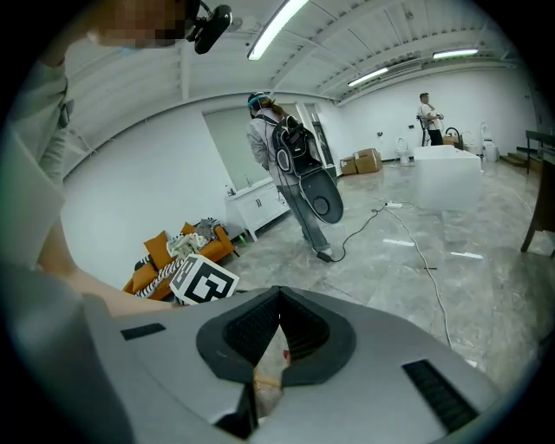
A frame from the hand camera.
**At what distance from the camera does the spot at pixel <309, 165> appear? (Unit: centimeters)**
90

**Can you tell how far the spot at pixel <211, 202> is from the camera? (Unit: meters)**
2.06

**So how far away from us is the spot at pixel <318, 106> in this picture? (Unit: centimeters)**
329

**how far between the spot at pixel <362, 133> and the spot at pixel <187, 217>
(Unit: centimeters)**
584

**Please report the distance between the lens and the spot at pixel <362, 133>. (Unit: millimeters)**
3769

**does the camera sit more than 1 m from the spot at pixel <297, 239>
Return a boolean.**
true

